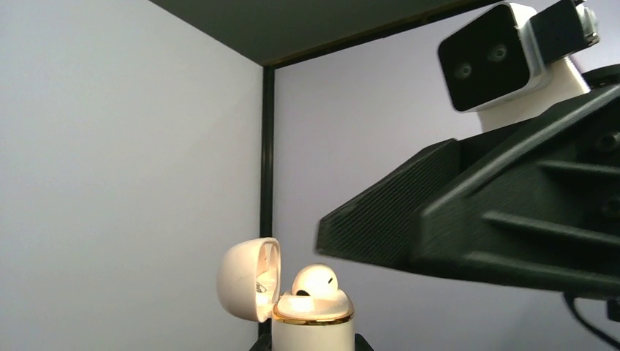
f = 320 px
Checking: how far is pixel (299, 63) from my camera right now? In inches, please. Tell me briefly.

Its depth is about 38.8 inches.

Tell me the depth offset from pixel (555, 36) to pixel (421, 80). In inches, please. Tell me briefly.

It's 25.1 inches farther away.

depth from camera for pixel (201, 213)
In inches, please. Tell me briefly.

Around 30.6 inches.

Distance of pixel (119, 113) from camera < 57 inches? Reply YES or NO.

YES.

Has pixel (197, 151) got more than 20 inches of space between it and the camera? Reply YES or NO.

YES.

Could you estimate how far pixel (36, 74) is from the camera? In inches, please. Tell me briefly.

About 20.1 inches from the camera.

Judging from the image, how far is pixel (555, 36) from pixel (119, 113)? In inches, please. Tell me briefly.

The distance is about 27.2 inches.

